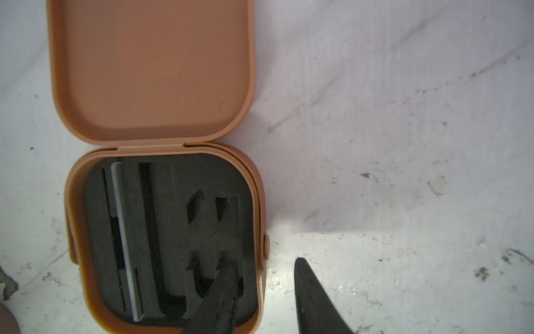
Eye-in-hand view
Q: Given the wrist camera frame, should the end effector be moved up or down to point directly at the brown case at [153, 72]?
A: Up
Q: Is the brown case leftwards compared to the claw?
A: Yep
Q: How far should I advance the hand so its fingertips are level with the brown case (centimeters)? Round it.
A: Approximately 5 cm
